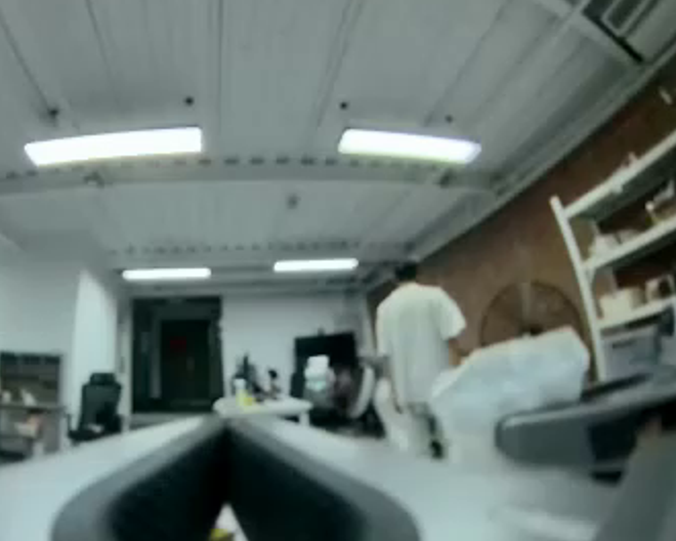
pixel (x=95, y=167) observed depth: 1.83 m
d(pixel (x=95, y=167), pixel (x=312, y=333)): 4.64 m
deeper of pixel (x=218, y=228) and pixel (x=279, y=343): pixel (x=279, y=343)
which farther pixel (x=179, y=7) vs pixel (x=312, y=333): pixel (x=312, y=333)
